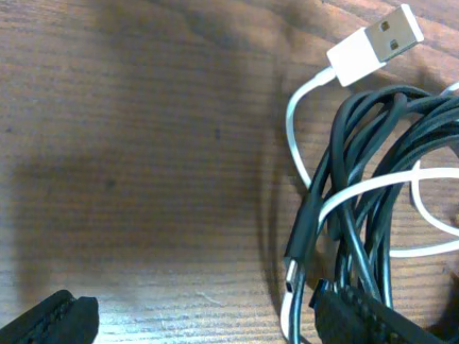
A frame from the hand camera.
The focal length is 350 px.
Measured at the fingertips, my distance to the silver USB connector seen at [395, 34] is 0.099 metres.
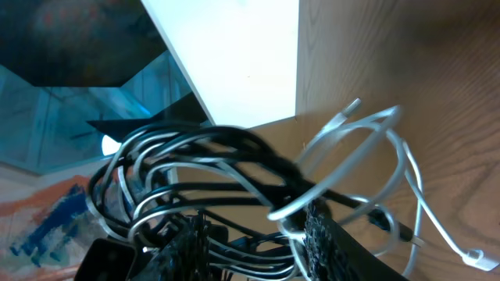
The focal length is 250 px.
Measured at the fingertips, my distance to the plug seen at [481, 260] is 0.300 metres.
